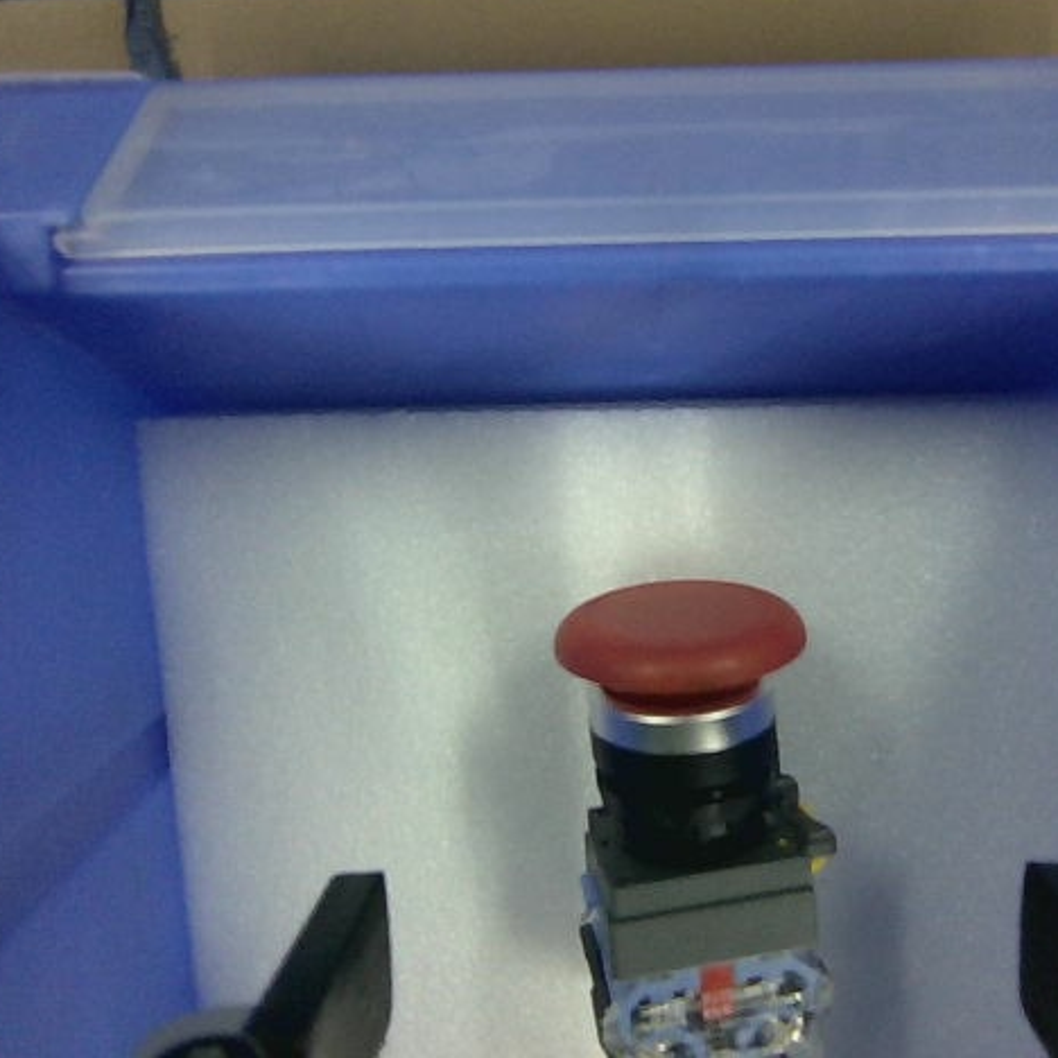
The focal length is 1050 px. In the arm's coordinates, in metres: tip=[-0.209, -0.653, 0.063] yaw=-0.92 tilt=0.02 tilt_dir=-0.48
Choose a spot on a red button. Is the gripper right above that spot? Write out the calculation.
Red button: at (681, 722)
Spot straight below the gripper: (699, 893)
Error right in the picture ≈ -0.002 m
Error up in the picture ≈ 0.027 m
Picture right, in the arm's axes = (cos(yaw), sin(yaw)) = (cos(-0.92), sin(-0.92)) = (0.606, -0.796)
Picture up, in the arm's axes = (-sin(yaw), cos(yaw)) = (0.796, 0.606)
Move = error right × picture right + error up × picture up = -0.002 × (0.606, -0.796) + 0.027 × (0.796, 0.606) = (0.020, 0.018) m
Goal = tip + move = (-0.209, -0.653) + (0.020, 0.018) = (-0.189, -0.635) m
Distance to move = √(0.020² + 0.018²) = 0.027 m
Lined up (within 0.02 m)? 0.027 ≥ 0.02, so no
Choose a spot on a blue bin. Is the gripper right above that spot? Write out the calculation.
Blue bin: at (5, 722)
Spot straight below the gripper: (699, 893)
Error right in the picture ≈ -0.092 m
Error up in the picture ≈ 0.035 m
Picture right, in the arm's axes = (cos(yaw), sin(yaw)) = (cos(-0.92), sin(-0.92)) = (0.606, -0.796)
Picture up, in the arm's axes = (-sin(yaw), cos(yaw)) = (0.796, 0.606)
Move = error right × picture right + error up × picture up = -0.092 × (0.606, -0.796) + 0.035 × (0.796, 0.606) = (-0.028, 0.094) m
Goal = tip + move = (-0.209, -0.653) + (-0.028, 0.094) = (-0.237, -0.559) m
Distance to move = √((-0.028)² + 0.094²) = 0.098 m
Lined up (within 0.02 m)? 0.098 ≥ 0.02, so no
